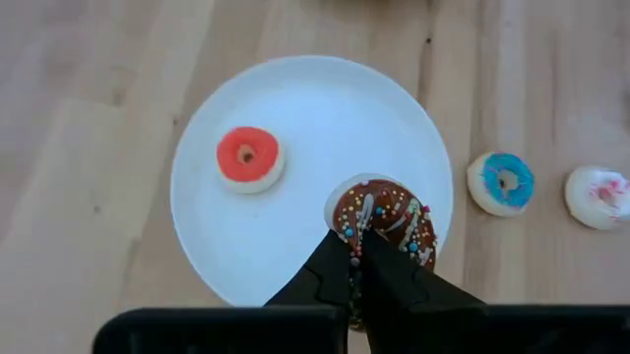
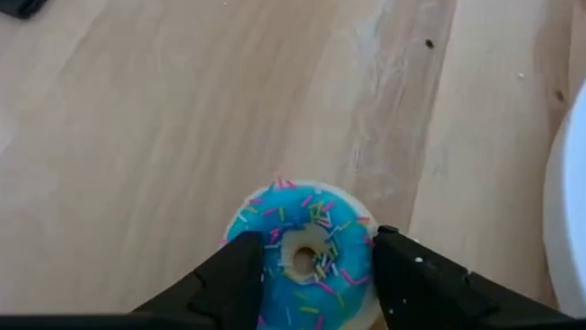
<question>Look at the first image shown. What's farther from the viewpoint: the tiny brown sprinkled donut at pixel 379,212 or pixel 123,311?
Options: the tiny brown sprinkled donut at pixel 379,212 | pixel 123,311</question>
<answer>pixel 123,311</answer>
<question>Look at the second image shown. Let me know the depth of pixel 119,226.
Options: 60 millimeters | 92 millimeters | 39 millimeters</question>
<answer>92 millimeters</answer>
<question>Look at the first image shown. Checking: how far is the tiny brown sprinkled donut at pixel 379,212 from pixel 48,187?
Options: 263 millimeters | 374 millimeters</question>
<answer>263 millimeters</answer>
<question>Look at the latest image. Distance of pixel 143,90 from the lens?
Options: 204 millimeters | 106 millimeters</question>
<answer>106 millimeters</answer>
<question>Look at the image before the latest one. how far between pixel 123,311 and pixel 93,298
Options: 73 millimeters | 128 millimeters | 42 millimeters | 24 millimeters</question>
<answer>24 millimeters</answer>
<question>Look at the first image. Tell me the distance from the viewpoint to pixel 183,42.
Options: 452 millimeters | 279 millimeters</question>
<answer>279 millimeters</answer>
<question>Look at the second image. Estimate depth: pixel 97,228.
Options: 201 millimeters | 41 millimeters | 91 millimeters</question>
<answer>91 millimeters</answer>
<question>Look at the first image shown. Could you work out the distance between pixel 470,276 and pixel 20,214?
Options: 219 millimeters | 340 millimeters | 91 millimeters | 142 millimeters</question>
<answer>340 millimeters</answer>
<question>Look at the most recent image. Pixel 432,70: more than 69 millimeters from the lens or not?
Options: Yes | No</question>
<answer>Yes</answer>
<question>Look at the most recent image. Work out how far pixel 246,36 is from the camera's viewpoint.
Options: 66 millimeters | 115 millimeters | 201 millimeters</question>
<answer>115 millimeters</answer>
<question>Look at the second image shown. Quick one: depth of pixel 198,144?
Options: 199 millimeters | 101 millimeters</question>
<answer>101 millimeters</answer>
